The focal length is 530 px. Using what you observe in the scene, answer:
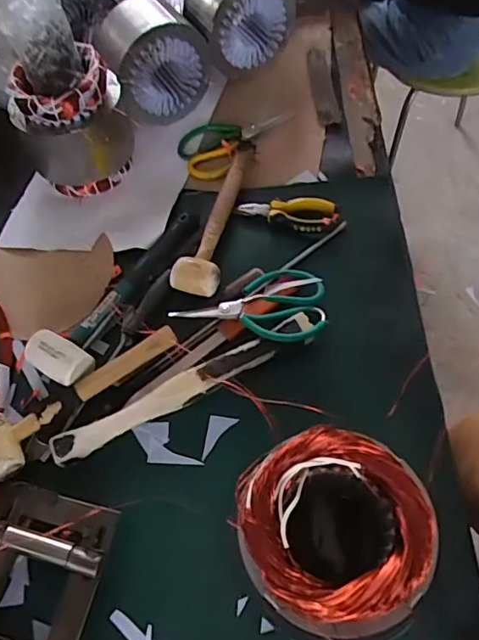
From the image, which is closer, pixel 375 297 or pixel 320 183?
pixel 375 297

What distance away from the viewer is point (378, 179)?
2.498ft

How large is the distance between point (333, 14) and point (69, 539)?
36.81 inches

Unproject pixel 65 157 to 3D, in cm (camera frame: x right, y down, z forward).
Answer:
(-23.1, -21.6, 70.4)

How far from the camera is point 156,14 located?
79.0cm

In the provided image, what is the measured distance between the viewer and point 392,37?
4.433 ft

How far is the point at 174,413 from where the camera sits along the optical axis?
61.1 cm

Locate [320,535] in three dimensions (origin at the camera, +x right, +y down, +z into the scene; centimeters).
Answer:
(8.3, 21.8, 53.2)

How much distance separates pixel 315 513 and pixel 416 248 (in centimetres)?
125.5

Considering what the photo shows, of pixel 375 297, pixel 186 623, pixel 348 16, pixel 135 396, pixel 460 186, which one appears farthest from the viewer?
pixel 460 186

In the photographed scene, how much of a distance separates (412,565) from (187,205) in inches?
22.43

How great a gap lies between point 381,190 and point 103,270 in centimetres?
40.4

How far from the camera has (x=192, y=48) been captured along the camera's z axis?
804mm

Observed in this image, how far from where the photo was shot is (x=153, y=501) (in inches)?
22.76

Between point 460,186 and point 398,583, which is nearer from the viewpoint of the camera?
point 398,583

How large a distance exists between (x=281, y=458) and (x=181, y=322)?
0.903 feet

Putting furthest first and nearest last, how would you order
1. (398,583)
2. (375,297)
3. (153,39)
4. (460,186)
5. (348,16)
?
(460,186) → (348,16) → (153,39) → (375,297) → (398,583)

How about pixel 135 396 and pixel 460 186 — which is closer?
pixel 135 396

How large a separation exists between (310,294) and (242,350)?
11.2 centimetres

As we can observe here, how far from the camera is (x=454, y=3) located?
1140mm

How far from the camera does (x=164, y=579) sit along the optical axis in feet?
1.789

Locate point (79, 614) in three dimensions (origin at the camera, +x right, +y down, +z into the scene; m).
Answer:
(-0.154, 0.284, 0.497)

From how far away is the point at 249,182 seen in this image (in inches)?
31.27
